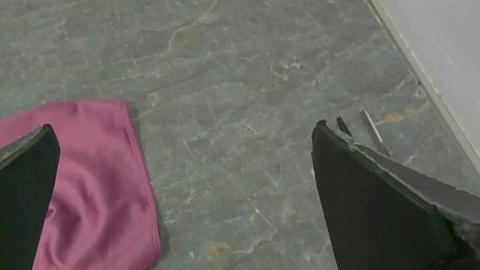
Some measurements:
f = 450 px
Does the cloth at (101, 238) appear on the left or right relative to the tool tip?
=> left
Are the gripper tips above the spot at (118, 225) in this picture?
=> yes
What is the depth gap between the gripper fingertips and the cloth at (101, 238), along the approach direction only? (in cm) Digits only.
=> 6.9
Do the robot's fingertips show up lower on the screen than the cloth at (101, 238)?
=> no
